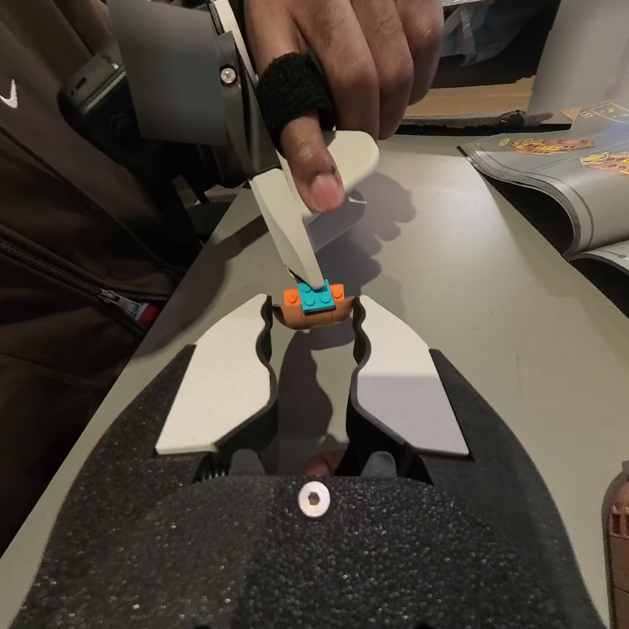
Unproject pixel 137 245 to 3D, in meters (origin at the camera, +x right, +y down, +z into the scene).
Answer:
(-0.175, -0.068, 0.261)

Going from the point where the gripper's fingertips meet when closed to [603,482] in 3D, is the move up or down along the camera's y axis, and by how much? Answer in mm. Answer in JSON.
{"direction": "down", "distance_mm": 82}

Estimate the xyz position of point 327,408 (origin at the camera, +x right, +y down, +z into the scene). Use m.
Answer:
(0.008, 0.059, 0.167)

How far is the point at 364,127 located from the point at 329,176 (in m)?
0.04

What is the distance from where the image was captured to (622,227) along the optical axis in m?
0.16

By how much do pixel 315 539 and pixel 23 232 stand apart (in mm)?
262

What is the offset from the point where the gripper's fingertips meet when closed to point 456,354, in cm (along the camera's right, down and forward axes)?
(8.8, 3.3, 1.9)

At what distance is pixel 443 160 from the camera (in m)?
0.27

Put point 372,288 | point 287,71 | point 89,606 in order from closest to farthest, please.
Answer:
1. point 89,606
2. point 287,71
3. point 372,288

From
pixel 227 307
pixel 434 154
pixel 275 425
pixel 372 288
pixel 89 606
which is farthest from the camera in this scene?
pixel 434 154

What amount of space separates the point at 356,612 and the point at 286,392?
0.475 ft

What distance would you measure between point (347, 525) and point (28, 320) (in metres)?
0.24

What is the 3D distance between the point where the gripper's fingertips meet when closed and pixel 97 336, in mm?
195

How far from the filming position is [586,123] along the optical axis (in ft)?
0.78

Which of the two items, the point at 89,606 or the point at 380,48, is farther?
the point at 380,48

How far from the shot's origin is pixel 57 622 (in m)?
0.04

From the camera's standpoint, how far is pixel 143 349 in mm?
239

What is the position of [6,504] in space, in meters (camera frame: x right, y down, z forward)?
(-0.198, 0.122, 0.170)

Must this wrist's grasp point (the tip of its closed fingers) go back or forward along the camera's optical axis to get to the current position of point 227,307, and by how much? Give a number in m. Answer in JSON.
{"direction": "forward", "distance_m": 0.096}

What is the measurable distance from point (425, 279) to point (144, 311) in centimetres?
25.5

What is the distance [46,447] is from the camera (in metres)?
0.19

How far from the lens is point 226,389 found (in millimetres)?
76

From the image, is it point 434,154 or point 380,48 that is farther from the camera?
point 434,154

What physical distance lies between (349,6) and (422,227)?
15.4cm

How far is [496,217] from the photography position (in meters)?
0.21

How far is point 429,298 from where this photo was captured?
18.9 cm
